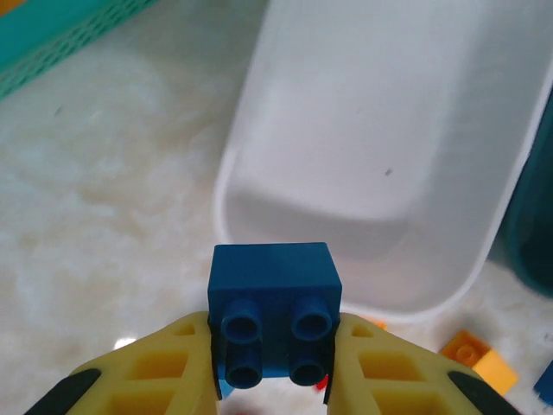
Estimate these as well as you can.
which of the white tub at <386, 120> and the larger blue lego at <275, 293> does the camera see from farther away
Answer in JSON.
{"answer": "white tub"}
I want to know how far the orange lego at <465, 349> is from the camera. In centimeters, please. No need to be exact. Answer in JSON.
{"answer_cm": 27}
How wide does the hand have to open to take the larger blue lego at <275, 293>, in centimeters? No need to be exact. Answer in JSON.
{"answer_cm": 3}
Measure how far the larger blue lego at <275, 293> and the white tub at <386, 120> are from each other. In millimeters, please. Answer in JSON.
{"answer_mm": 203}
